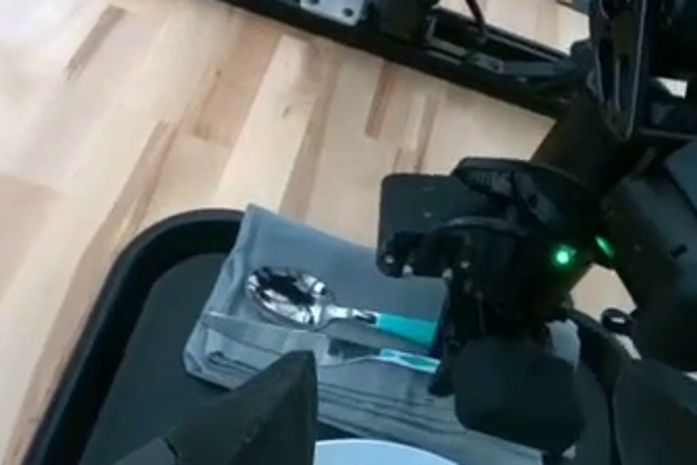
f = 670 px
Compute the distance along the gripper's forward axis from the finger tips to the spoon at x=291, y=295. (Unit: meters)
Roughly 0.291 m
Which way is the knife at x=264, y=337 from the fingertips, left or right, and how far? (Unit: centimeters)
Left by 9.6 cm
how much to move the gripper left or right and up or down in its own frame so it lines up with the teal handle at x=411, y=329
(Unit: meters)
Left by 0.008 m / down by 0.134 m
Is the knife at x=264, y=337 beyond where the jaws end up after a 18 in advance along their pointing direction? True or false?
False
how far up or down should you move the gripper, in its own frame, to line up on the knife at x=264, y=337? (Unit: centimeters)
Down by 12.4 cm
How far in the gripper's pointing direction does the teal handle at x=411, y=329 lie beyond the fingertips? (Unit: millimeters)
Roughly 300 mm
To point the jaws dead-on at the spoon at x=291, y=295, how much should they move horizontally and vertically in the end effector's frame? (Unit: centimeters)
Left by 8.3 cm / down by 10.7 cm
